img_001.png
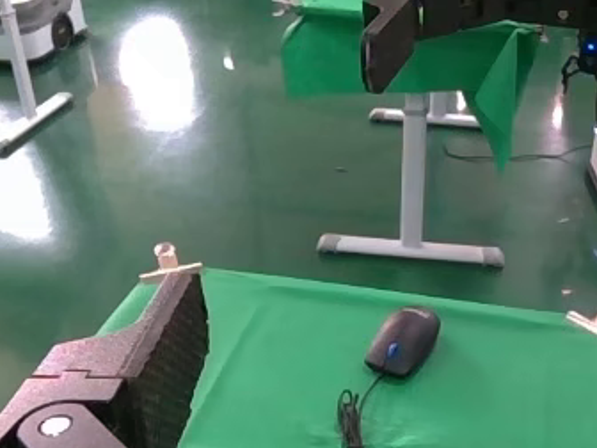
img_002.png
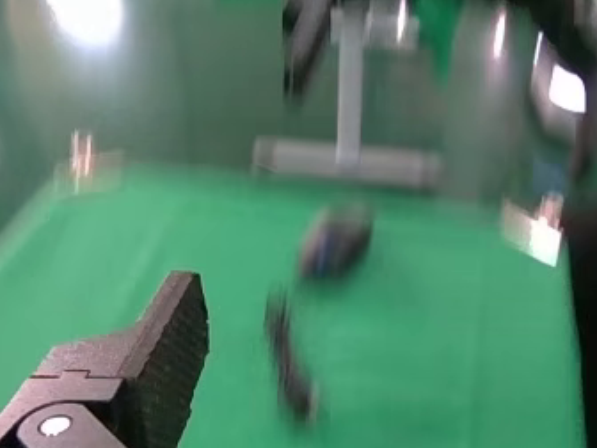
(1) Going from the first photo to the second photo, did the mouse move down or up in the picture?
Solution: up
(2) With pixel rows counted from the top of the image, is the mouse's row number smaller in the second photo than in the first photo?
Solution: yes
